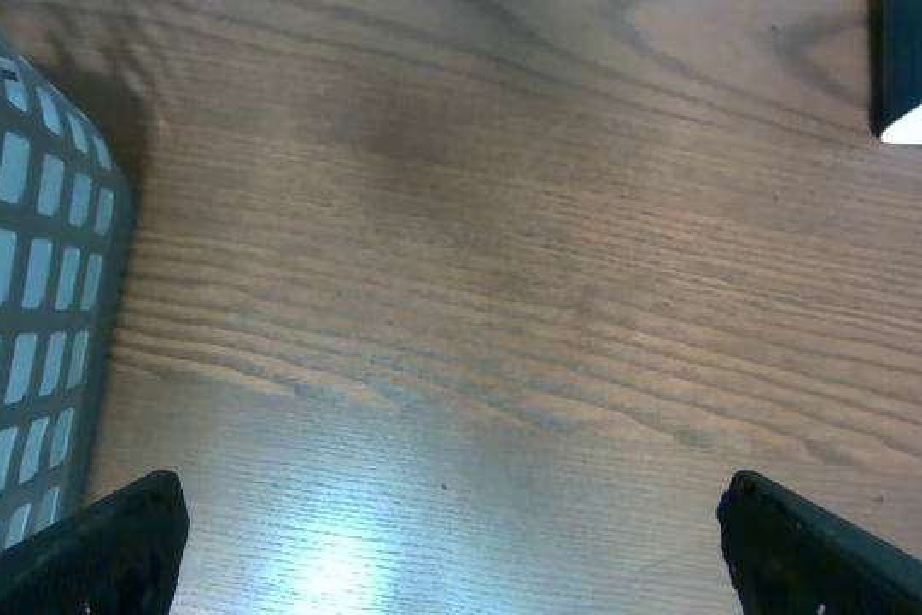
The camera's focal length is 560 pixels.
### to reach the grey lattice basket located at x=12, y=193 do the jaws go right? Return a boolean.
false

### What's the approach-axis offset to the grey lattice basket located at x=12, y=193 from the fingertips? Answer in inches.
about 4.5 in

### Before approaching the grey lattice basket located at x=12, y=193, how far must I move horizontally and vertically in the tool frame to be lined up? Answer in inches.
5.9 in left, 1.0 in up

